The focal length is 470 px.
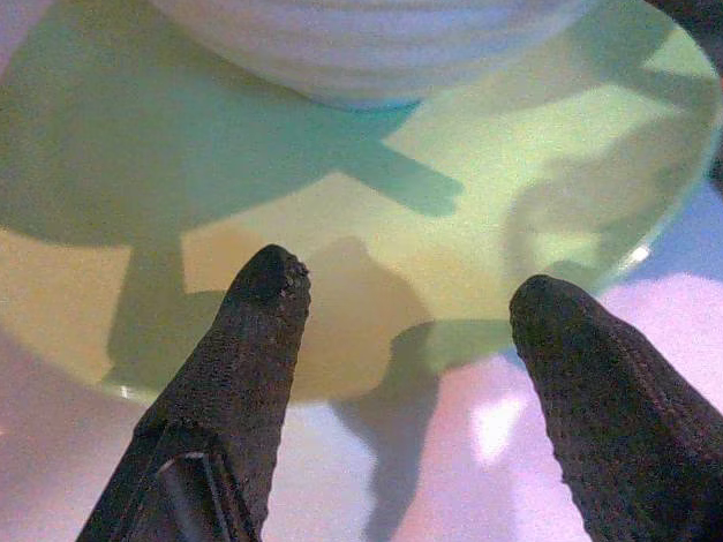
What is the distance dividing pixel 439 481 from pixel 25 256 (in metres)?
0.12

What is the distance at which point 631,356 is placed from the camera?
6.9 cm

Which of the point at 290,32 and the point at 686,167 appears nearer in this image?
the point at 290,32

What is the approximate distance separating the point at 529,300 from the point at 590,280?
0.03 meters

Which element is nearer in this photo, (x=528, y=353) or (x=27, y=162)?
(x=528, y=353)

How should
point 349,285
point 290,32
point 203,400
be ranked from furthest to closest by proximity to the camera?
point 349,285 → point 290,32 → point 203,400

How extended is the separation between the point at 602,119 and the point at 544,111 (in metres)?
0.02

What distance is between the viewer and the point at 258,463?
0.231 ft

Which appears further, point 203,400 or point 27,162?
point 27,162

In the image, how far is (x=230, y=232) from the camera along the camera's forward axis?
0.13 meters

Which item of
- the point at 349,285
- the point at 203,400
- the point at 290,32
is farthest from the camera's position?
the point at 349,285

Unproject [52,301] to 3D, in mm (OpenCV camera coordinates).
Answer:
(-76, 8, 115)

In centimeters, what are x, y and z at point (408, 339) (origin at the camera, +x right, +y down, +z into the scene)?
(1.2, 1.8, 11.8)

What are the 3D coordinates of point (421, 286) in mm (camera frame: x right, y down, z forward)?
(16, 4, 123)

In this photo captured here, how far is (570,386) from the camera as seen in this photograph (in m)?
0.08

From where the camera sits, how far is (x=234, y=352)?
69mm

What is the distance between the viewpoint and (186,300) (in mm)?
119

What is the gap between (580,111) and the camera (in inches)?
5.66

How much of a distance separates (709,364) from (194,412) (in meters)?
0.14

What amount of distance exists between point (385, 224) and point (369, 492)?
7.1 cm

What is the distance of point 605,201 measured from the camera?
0.13 meters

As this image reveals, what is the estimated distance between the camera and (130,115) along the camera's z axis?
0.505 ft

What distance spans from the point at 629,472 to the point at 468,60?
0.281 ft
